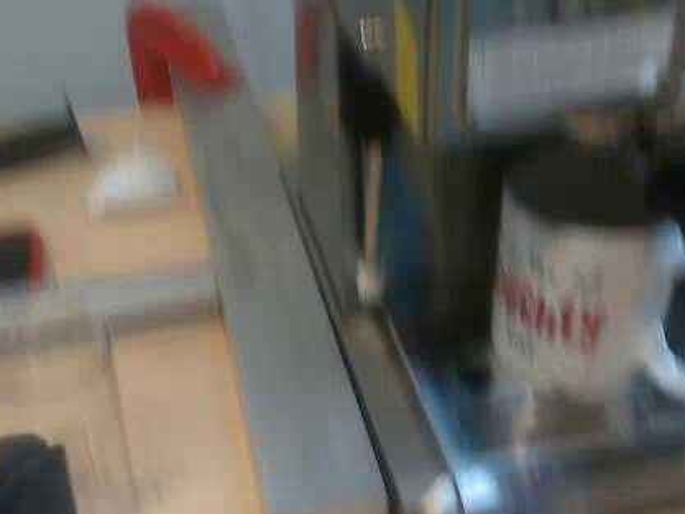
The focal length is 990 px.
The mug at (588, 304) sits 41 cm from the camera.
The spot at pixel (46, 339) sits 43 cm from the camera.
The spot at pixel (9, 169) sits 72 cm from the camera.
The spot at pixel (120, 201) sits 67 cm from the camera.
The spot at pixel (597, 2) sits 30 cm from the camera.
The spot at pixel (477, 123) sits 32 cm from the camera.
